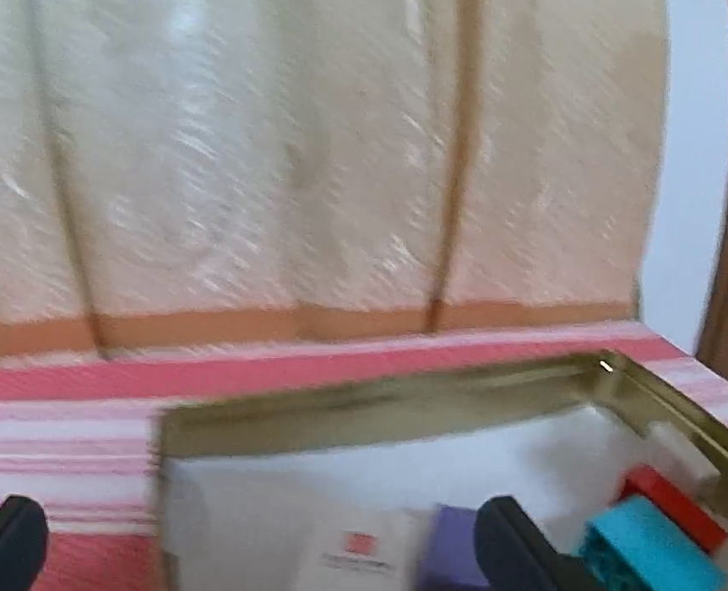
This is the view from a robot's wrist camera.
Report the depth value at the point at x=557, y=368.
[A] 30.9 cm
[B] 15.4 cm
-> A
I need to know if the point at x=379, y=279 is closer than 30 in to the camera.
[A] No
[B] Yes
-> B
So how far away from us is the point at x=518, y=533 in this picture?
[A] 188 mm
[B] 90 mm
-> B
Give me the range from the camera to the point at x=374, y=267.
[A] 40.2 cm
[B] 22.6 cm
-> A
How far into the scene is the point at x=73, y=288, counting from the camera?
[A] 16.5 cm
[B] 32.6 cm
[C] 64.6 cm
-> B
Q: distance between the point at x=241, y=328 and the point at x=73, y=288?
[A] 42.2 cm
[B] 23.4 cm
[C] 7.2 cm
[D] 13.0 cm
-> D
